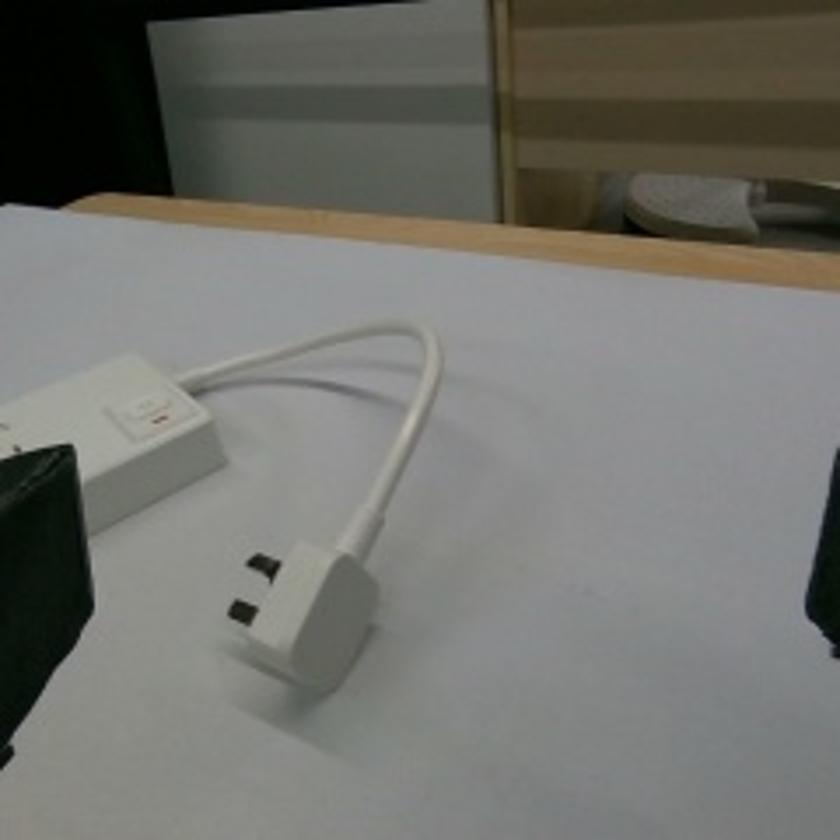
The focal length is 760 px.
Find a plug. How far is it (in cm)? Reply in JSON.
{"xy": [309, 624], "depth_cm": 20.6}
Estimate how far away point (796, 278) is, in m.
0.429
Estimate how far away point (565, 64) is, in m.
1.386
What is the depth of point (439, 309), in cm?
41.8
